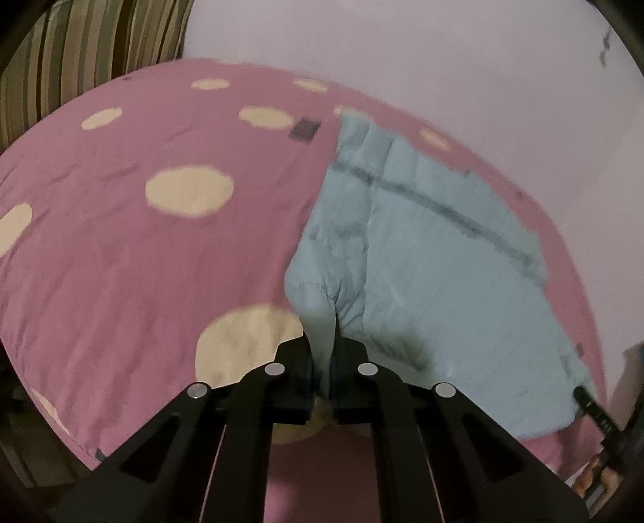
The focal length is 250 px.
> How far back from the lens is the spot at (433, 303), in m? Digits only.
0.199
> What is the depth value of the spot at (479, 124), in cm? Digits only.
63.3
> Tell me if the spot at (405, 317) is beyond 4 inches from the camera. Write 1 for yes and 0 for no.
1
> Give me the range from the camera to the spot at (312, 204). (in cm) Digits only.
29.1
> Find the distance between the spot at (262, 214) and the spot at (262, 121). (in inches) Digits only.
10.0
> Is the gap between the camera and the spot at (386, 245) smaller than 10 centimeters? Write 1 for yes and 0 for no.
0
